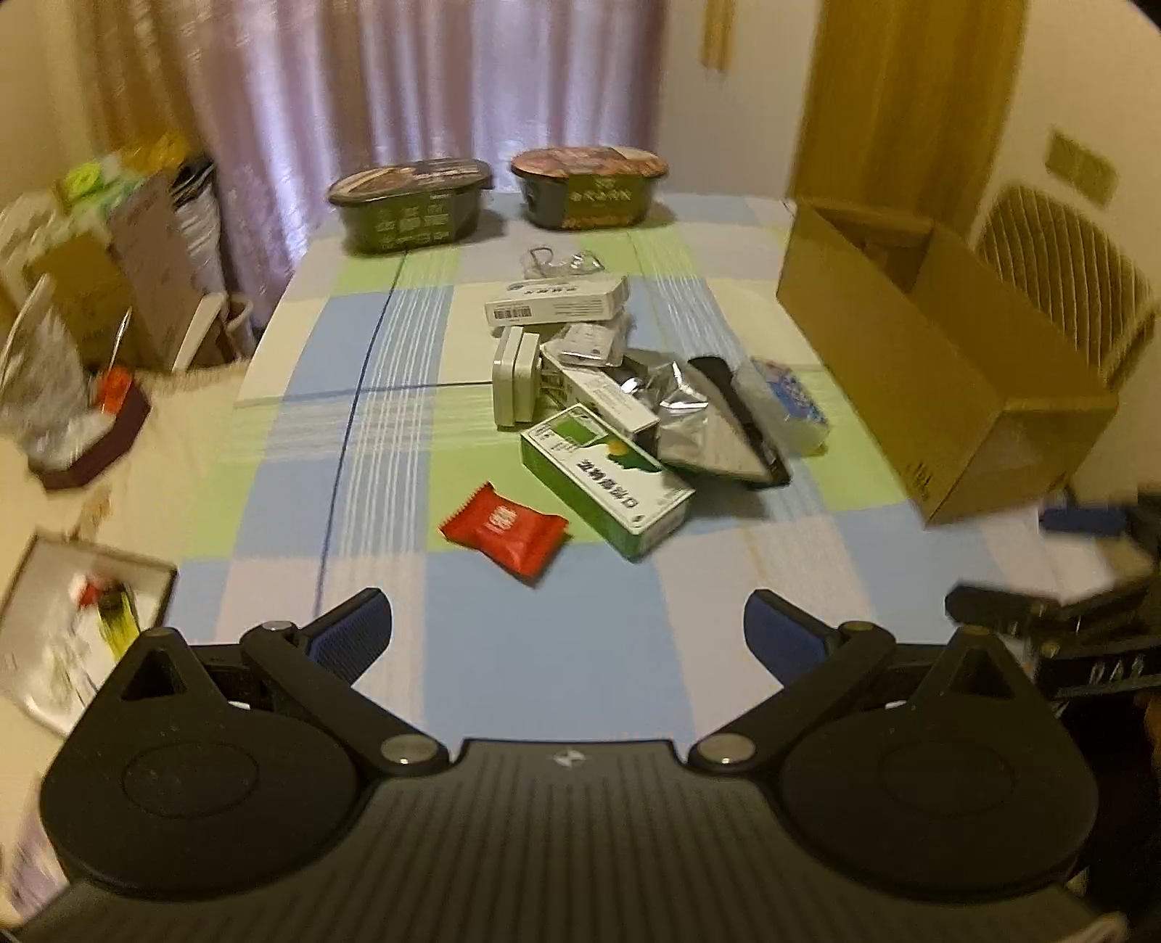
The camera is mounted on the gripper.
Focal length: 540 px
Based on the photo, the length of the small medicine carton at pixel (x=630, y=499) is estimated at 5 inches.
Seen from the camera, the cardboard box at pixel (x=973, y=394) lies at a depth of 12 inches.
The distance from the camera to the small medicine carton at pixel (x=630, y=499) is 13 inches.
